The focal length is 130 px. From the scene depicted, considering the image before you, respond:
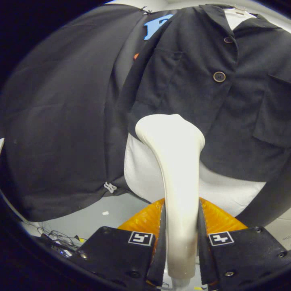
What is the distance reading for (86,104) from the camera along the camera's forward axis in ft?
2.740

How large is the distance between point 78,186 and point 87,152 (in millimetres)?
446

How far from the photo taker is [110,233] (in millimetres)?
67

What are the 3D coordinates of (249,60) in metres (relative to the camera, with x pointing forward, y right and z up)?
(0.134, 0.166, 0.186)

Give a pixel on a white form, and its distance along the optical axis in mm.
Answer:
(223, 190), 215 mm

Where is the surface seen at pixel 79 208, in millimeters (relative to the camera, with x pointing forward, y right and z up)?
(1210, -822, -774)

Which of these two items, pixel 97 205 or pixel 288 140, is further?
pixel 97 205

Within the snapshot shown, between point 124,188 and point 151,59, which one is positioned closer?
point 151,59

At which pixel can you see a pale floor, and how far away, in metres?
(95,220), 1.045 metres

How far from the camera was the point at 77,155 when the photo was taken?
99.2 centimetres

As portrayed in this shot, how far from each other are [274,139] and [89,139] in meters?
1.080

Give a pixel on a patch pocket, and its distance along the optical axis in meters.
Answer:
(280,113), 0.129 meters

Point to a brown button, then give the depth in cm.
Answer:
(219,77), 17.3 cm

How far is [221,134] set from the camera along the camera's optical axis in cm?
19.5

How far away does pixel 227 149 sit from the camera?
0.632 feet

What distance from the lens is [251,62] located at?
133 mm

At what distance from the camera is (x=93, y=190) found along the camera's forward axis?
129.1 centimetres

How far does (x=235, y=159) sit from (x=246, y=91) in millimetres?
142

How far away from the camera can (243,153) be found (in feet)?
0.590

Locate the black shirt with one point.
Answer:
[221, 101]

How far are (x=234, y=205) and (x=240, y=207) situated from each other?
18 mm

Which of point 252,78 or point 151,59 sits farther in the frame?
point 151,59

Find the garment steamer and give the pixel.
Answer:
(176, 178)
